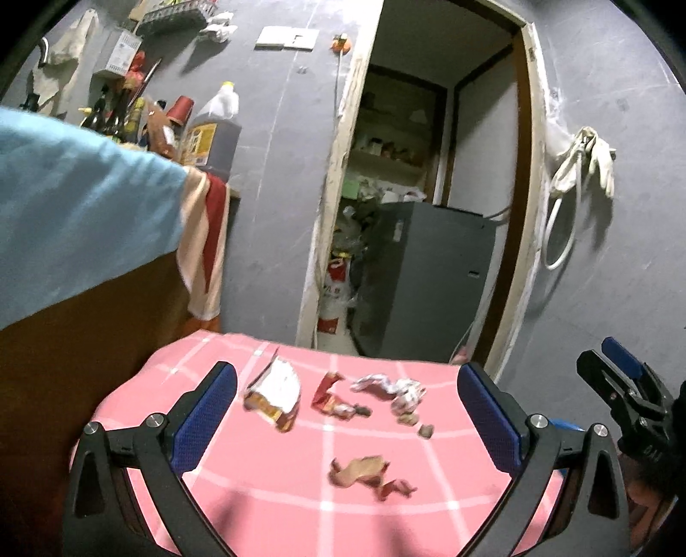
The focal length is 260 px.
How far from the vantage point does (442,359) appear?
4.084ft

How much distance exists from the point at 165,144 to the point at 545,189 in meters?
1.135

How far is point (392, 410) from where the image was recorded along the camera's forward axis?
29.4 cm

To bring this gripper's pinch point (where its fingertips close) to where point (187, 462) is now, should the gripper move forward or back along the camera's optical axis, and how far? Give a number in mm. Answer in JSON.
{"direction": "back", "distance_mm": 74}

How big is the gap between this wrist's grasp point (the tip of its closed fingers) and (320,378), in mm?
221

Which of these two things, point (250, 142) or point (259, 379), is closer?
point (259, 379)

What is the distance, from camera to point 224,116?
0.420m

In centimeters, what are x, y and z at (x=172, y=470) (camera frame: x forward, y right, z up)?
(4.4, -4.4, -4.7)

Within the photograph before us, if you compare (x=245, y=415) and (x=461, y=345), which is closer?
(x=245, y=415)

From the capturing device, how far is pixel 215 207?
41.2 cm

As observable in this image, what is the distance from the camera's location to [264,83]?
1.717 ft

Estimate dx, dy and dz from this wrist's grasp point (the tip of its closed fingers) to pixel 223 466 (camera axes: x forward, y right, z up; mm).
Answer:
(29, -97, -108)

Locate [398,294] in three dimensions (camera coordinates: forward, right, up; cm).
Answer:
(110.5, 23.1, -2.6)

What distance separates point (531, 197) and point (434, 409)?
85.7 centimetres

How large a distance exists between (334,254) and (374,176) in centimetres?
70.1

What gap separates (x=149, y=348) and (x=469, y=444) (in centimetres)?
42.0

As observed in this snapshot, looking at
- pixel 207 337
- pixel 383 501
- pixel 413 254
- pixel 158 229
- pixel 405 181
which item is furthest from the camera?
pixel 405 181

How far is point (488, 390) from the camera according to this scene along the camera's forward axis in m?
0.080

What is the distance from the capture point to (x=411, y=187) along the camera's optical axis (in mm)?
1905

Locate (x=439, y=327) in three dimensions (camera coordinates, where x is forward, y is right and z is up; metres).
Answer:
(1.189, 0.452, -0.184)

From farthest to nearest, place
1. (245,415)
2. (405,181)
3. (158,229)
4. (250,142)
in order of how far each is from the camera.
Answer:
(405,181), (250,142), (158,229), (245,415)

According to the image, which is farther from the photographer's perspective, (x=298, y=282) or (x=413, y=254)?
(x=413, y=254)

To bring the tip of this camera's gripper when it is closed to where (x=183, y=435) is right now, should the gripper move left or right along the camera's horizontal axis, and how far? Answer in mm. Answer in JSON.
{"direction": "left", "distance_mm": 48}

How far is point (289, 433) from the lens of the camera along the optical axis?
0.225m

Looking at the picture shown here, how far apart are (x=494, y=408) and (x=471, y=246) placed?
47.61 inches

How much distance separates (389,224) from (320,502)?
122.5 cm

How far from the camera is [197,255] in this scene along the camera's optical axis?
387 mm
